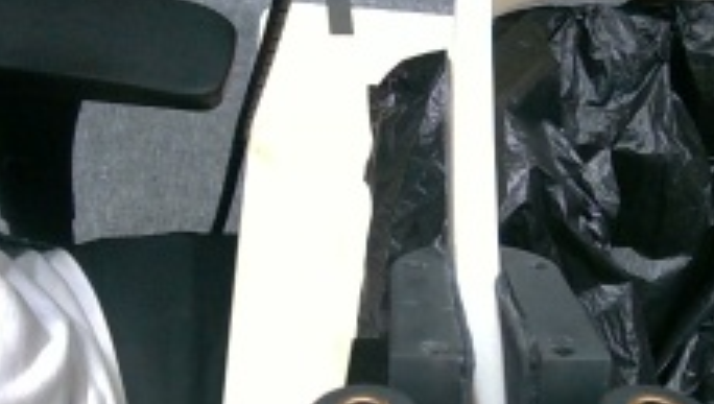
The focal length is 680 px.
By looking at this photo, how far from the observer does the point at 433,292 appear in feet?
0.302

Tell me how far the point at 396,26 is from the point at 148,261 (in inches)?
11.18

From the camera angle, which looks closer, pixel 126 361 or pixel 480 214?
pixel 480 214

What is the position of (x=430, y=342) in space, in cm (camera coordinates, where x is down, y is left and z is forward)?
(1.7, -0.9, 7.9)

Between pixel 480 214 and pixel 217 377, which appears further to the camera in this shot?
pixel 217 377

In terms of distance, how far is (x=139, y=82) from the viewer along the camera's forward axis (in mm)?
455

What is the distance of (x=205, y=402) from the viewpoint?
0.454 meters

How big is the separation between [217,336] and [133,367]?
0.059 meters

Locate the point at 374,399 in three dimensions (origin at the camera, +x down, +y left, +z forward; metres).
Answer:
(0.021, -0.002, 0.072)

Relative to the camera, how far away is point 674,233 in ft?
0.577

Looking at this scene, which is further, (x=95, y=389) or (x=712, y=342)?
(x=95, y=389)

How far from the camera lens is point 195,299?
0.506m

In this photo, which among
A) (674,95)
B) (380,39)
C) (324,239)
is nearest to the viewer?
(674,95)

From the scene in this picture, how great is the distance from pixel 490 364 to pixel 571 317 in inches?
0.50

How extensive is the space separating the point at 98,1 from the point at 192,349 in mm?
246

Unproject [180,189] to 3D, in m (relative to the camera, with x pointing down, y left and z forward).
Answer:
(-0.019, 0.303, 1.211)

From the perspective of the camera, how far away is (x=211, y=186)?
1.221 m

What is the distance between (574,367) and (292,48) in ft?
1.733

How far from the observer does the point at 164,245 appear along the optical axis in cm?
55.0

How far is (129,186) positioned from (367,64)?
75.7cm

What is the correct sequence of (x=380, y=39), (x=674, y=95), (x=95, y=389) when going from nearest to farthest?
(x=674, y=95) < (x=95, y=389) < (x=380, y=39)

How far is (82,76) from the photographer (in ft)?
1.484

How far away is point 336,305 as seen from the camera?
449mm
